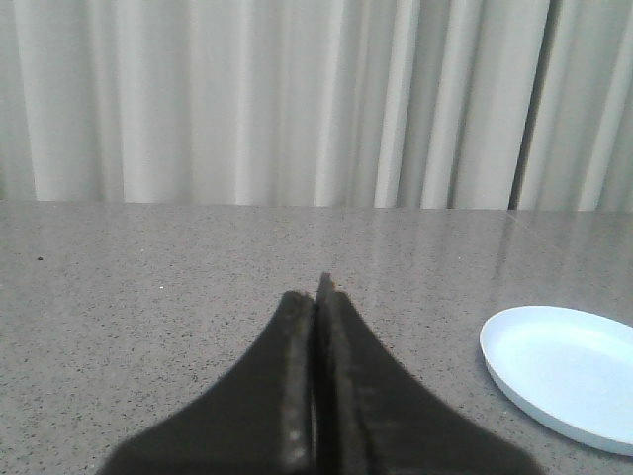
**the point at x=593, y=398 further from lens than the point at x=229, y=144**
No

**What distance separates the point at x=262, y=167 from the camera in centimetres?**
79.7

**Where along the depth axis is the point at x=131, y=382, counting from the camera in centimetres?**
39.2

**What's the depth of the point at x=557, y=58 in this frame in centimetres?**
78.9

